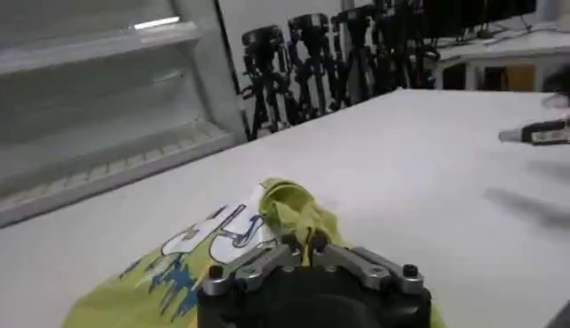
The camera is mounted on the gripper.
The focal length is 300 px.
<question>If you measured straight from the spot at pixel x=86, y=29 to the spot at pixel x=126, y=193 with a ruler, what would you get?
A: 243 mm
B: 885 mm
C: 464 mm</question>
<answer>B</answer>
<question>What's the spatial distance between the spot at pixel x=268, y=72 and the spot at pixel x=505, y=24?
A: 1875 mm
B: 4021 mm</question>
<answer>A</answer>
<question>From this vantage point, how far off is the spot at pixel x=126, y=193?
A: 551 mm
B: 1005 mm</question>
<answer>A</answer>
